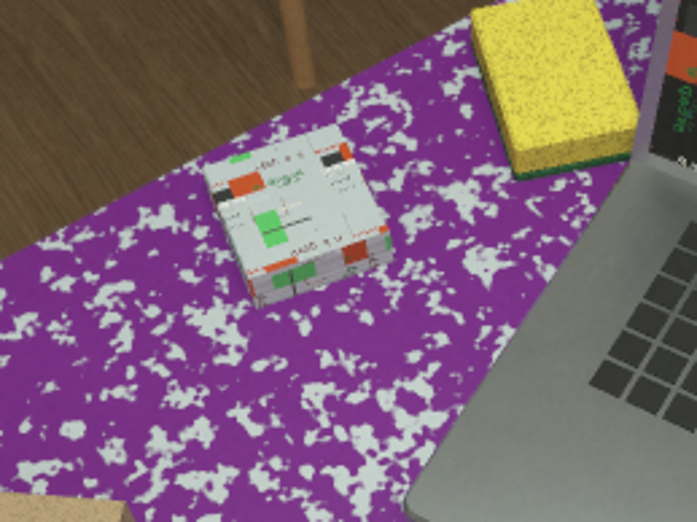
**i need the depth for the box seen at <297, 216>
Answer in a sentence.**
The z-distance from the camera to the box seen at <297, 216> is 0.715 meters.

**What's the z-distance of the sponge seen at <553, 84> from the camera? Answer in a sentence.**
The depth of the sponge seen at <553, 84> is 0.751 meters.

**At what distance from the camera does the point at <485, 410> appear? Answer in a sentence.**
The camera depth at the point at <485, 410> is 0.653 meters.

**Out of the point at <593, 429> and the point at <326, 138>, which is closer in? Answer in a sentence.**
Checking the point at <593, 429> against the point at <326, 138>, the one with less depth is the point at <593, 429>.

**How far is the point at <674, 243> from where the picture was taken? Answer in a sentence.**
From where the picture was taken, the point at <674, 243> is about 0.700 meters away.

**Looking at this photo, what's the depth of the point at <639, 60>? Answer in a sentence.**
The point at <639, 60> sits 0.794 meters from the camera.

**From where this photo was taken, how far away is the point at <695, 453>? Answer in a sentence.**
From where the picture was taken, the point at <695, 453> is about 0.628 meters away.

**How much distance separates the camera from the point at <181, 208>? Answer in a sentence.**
Looking through the camera, the point at <181, 208> is about 0.761 meters away.

